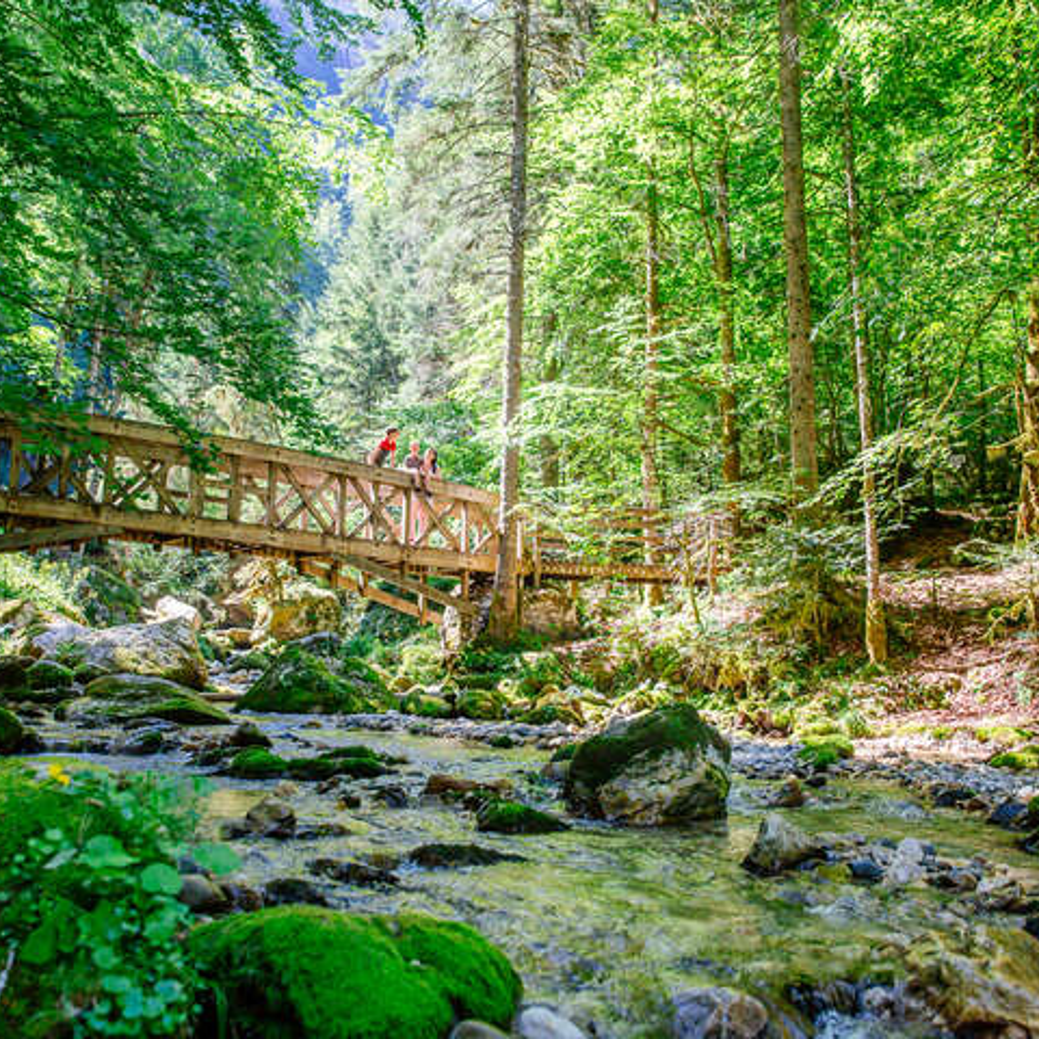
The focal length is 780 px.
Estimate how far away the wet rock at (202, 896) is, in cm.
282.4
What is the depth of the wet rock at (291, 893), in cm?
309.6
